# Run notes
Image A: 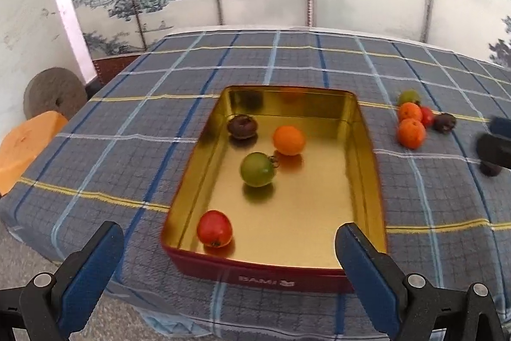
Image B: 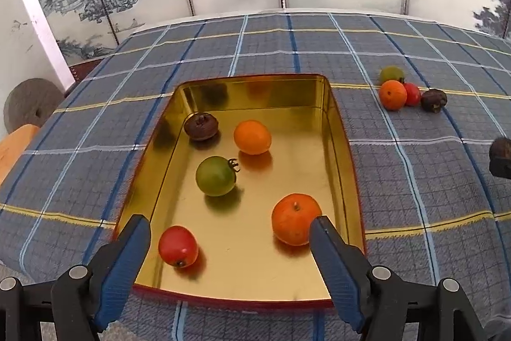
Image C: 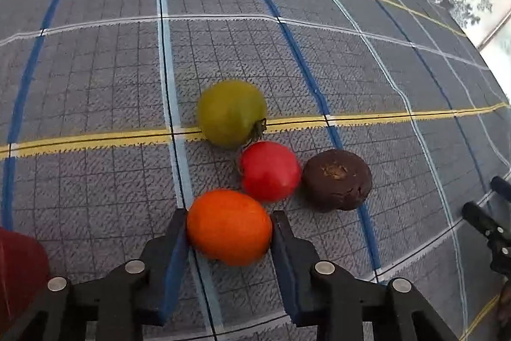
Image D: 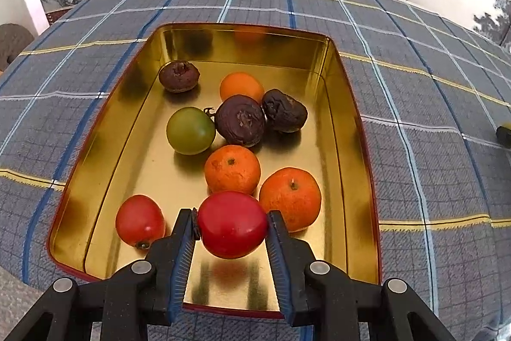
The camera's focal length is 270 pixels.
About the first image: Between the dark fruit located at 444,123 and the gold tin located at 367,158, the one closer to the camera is the gold tin.
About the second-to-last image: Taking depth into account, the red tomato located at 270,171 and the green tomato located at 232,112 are 3.3 cm apart.
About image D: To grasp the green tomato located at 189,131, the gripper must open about 3.5 cm.
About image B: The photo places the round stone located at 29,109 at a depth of 124.1 cm.
